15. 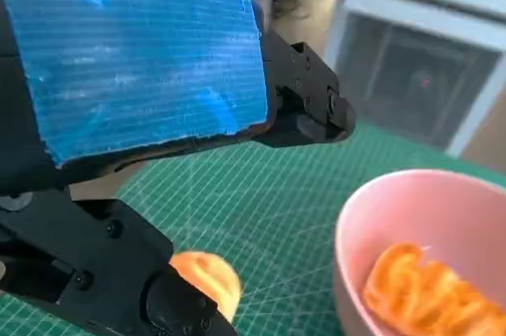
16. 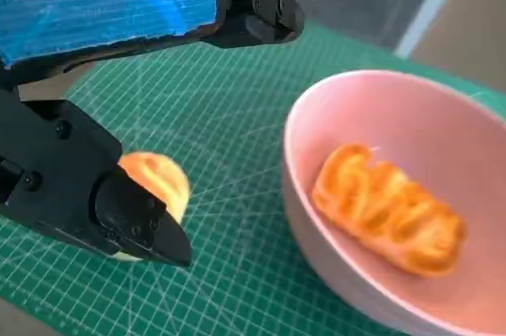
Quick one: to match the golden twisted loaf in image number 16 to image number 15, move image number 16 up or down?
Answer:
down
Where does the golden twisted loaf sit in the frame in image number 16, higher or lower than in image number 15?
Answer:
higher
